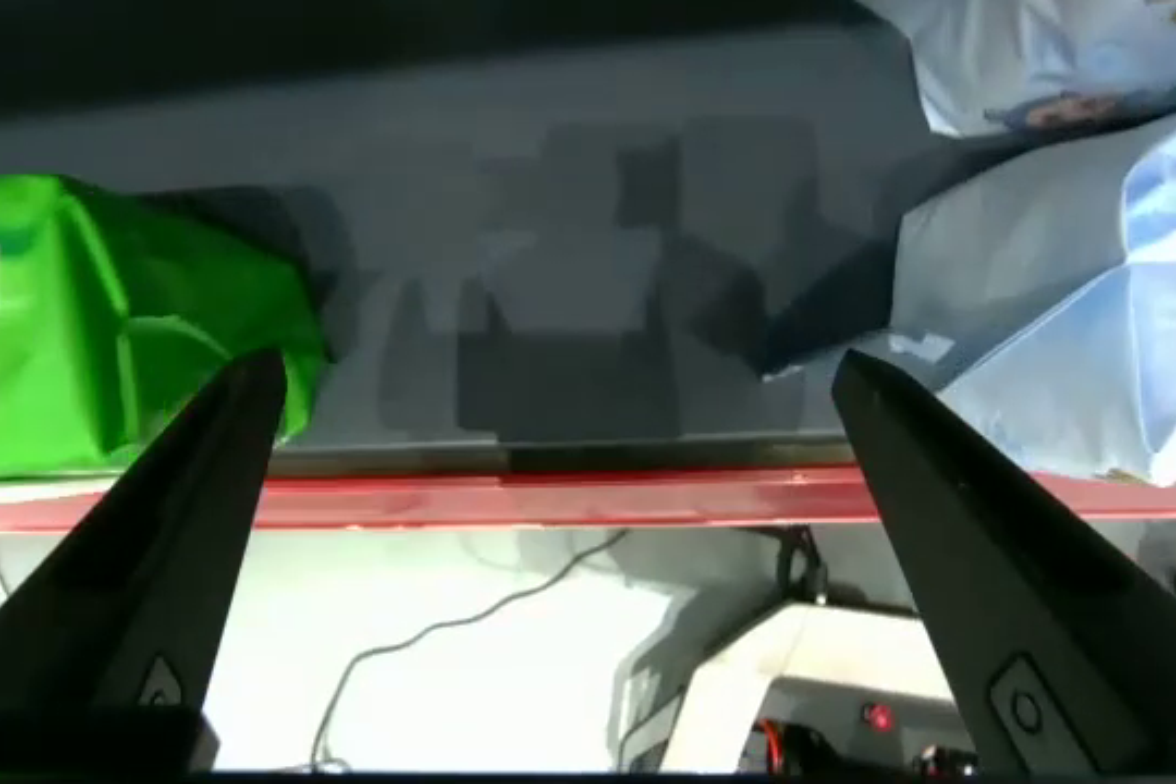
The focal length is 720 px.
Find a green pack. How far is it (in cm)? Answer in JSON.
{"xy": [11, 327], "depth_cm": 14.6}
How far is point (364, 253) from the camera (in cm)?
24.4
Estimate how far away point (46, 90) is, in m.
0.269
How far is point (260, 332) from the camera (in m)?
0.205
